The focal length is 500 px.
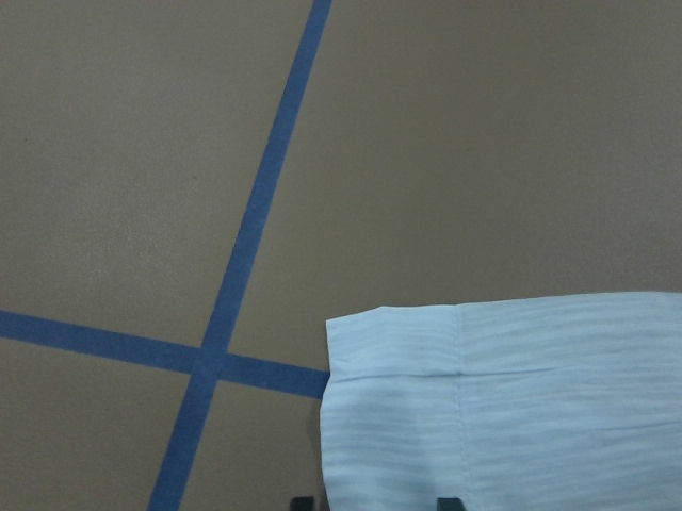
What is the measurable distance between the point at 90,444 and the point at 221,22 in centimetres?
21.4

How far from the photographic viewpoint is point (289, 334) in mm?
184

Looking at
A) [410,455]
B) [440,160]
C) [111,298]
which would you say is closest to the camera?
[410,455]

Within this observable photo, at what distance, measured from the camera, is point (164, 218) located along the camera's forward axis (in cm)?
20.9

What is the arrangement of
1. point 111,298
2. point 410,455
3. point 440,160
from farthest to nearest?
1. point 440,160
2. point 111,298
3. point 410,455

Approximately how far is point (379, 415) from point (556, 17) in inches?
9.01

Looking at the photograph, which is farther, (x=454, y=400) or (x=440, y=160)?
(x=440, y=160)

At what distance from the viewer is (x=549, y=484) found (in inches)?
6.18

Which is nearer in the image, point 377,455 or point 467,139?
point 377,455

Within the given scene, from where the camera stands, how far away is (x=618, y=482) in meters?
0.157

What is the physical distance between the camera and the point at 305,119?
23.3 cm

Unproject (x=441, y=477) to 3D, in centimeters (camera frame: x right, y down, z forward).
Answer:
(3.2, 7.0, 15.9)

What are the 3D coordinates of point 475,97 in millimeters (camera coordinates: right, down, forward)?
(64, -77, 237)

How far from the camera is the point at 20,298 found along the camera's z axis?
193 mm

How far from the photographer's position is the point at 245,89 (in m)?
0.242

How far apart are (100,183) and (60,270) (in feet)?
0.142

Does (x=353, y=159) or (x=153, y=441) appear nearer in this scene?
(x=153, y=441)

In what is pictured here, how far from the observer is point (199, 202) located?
0.212 m

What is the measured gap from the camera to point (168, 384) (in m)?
0.177

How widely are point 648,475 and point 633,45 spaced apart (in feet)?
0.686

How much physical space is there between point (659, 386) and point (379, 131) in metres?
0.150

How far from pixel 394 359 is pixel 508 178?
97 millimetres

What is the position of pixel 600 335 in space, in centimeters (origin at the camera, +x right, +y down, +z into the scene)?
(9.4, 2.8, 18.0)
